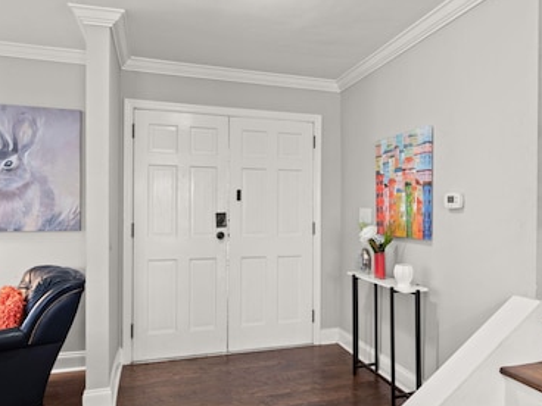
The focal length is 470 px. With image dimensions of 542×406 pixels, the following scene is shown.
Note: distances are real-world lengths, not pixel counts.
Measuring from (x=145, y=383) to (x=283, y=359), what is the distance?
107cm

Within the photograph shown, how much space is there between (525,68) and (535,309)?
1117mm

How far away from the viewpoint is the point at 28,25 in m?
3.34

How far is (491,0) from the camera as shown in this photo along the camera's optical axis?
2390 millimetres

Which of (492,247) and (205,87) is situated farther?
(205,87)

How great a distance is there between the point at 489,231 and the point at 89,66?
2524 millimetres

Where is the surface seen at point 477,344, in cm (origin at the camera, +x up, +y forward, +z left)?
(-63, 195, -91)

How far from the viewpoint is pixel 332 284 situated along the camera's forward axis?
4257 millimetres

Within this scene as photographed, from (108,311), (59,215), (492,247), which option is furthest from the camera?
(59,215)

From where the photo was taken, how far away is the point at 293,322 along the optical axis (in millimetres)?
4191

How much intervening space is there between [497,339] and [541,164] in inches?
31.8

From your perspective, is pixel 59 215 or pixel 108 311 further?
pixel 59 215

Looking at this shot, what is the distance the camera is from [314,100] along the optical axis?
431 centimetres

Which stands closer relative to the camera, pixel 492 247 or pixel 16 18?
pixel 492 247

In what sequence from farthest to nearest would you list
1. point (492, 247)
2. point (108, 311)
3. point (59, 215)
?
point (59, 215) > point (108, 311) > point (492, 247)

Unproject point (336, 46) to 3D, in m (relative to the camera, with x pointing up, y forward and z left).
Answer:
(1.14, 3.46, -0.49)

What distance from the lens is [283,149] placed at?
166 inches

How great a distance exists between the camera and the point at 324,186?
4281mm

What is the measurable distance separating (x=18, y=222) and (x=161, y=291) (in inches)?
44.8

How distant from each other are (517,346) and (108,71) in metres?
2.73

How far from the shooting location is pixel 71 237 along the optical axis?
3791mm

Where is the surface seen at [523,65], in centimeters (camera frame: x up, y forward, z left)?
(65, 213, -119)

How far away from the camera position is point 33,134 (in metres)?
3.72
